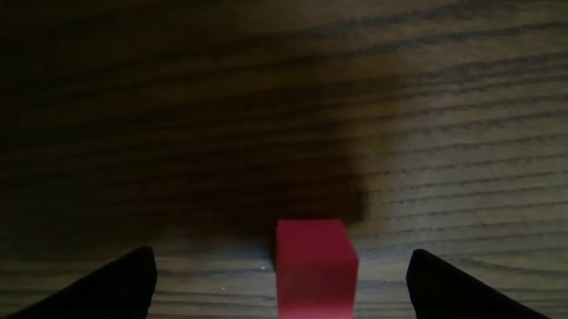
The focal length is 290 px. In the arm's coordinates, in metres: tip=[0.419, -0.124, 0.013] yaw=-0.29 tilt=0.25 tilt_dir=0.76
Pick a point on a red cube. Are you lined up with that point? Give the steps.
Red cube: pixel (315, 266)
Going straight down, the gripper lands at: (278, 266)
Offset right in the picture ≈ 0.011 m
Offset up in the picture ≈ 0.003 m
Picture right, in the arm's axes = (cos(yaw), sin(yaw)) = (cos(-0.29), sin(-0.29)) = (0.958, -0.286)
Picture up, in the arm's axes = (-sin(yaw), cos(yaw)) = (0.286, 0.958)
Move = offset right * picture right + offset up * picture up = 0.011 * (0.958, -0.286) + 0.003 * (0.286, 0.958) = (0.011, 0.000) m
Target = tip + move = (0.419, -0.124) + (0.011, 0.000) = (0.430, -0.124) m
Length of the move = sqrt(0.011^2 + 0.000^2) = 0.011 m
Lined up (within 0.02 m)? 0.011 < 0.02, so yes
